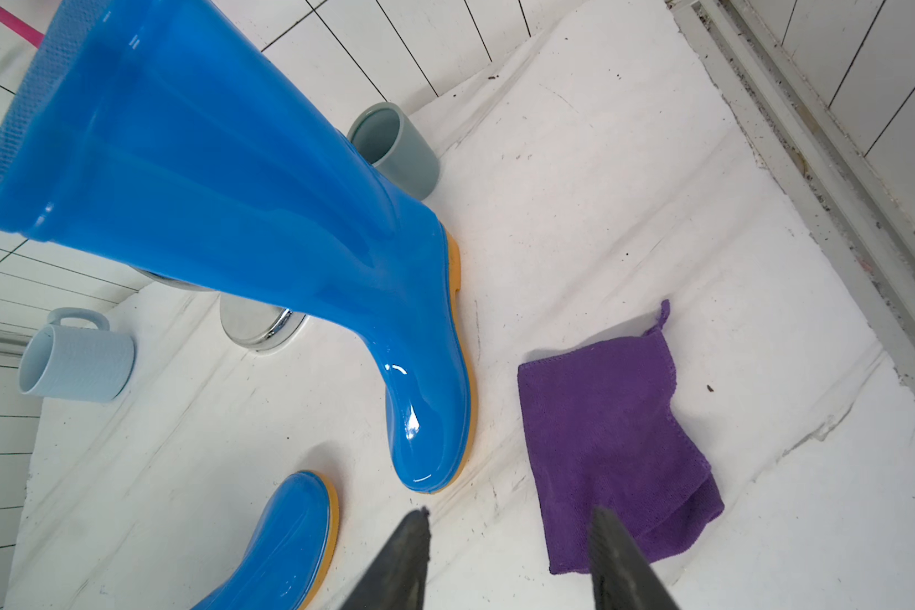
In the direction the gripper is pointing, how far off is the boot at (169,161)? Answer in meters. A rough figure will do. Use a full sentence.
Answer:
Along the gripper's pointing direction, the boot at (169,161) lies ahead of the fingertips by 0.12 meters.
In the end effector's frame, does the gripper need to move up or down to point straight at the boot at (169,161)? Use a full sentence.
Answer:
In the tool frame, the vertical direction toward the boot at (169,161) is up.
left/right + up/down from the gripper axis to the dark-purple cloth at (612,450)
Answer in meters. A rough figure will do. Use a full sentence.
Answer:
The sideways and vertical offset from the gripper's axis to the dark-purple cloth at (612,450) is 0.07 meters right and 0.10 meters down.
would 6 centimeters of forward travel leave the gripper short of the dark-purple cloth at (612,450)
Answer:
yes
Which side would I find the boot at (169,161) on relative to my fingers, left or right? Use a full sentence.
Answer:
Aligning the TCP with the boot at (169,161) requires a shift to the left.
